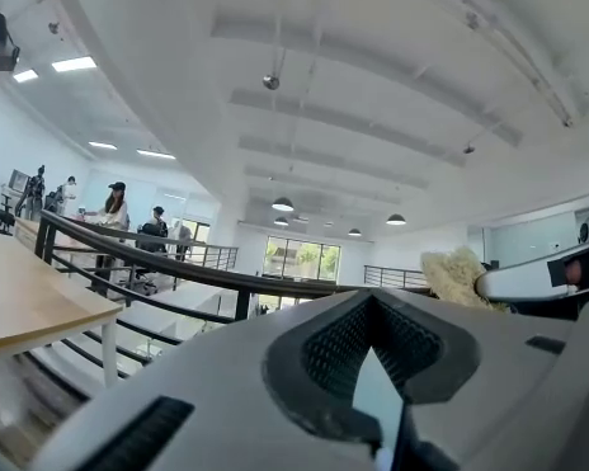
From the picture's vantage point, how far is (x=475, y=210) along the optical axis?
131.70 inches

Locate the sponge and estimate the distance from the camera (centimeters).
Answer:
(457, 274), 13.3 centimeters

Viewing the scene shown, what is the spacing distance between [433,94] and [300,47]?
208.6 centimetres

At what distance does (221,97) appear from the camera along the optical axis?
3.02 metres

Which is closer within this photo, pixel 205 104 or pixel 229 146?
pixel 205 104

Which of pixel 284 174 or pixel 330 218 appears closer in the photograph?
pixel 284 174

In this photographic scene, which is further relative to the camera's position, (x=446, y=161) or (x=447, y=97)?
(x=446, y=161)

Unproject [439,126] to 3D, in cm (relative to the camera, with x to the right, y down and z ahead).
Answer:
(283.5, -207.0, 263.3)

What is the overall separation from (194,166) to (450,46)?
14.303 feet

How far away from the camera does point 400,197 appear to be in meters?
6.15

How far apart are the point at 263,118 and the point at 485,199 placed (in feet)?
18.30

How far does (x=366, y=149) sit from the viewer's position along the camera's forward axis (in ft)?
13.40

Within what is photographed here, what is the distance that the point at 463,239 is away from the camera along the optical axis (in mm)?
3845

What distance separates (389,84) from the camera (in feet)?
6.96

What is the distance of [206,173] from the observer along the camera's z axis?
372.5 centimetres

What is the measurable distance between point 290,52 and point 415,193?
5.77m

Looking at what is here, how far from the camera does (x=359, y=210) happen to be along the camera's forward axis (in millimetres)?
7320

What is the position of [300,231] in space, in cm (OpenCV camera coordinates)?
(22.3, -14.9, 771.7)
